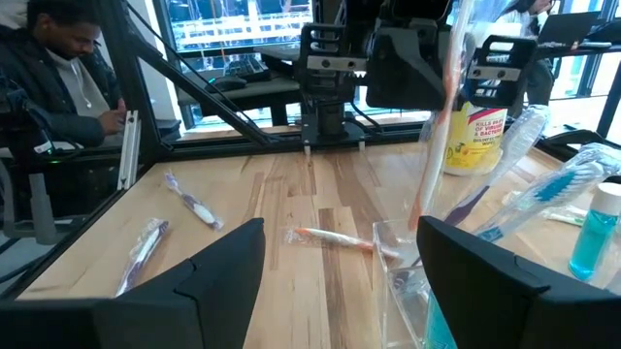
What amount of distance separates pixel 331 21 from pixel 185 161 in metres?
0.38

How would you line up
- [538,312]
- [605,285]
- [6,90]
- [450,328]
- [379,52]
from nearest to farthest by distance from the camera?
[538,312]
[450,328]
[379,52]
[605,285]
[6,90]

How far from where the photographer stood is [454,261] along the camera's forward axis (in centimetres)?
8.3

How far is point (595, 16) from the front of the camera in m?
2.18

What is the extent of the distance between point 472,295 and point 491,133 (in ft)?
1.47

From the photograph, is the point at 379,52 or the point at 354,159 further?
the point at 354,159

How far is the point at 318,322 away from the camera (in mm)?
271

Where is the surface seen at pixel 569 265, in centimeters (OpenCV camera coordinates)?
(24.9, 9.0, 30.8)

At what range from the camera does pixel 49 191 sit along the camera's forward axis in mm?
1045

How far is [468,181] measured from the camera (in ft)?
1.56

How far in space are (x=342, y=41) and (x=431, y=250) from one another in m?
0.19

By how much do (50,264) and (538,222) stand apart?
0.58 metres

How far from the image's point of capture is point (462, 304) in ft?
0.26

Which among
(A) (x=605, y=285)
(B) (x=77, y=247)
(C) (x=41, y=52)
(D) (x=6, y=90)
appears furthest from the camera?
(C) (x=41, y=52)

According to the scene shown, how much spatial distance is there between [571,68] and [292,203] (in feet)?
13.67

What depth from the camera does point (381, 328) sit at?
26.2 centimetres

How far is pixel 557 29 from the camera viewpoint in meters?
2.18

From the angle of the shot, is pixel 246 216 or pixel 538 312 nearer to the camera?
pixel 538 312

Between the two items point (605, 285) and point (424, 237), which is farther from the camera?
point (605, 285)

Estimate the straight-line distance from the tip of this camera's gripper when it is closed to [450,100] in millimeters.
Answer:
121

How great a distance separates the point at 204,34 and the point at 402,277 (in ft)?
11.98

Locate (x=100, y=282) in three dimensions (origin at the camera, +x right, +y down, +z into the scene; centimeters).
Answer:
(-23.1, 11.6, 33.2)

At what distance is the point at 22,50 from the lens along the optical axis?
3.271ft

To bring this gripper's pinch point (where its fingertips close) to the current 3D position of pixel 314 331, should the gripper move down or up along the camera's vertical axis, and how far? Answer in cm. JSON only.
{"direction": "down", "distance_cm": 11.4}

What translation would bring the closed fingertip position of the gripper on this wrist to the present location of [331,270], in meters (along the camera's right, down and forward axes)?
(0.005, 0.082, 0.217)

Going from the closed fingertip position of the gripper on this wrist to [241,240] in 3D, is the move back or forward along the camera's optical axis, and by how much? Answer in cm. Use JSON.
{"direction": "back", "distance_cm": 2.4}

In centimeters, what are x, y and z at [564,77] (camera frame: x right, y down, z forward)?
(267.2, -104.9, 336.3)
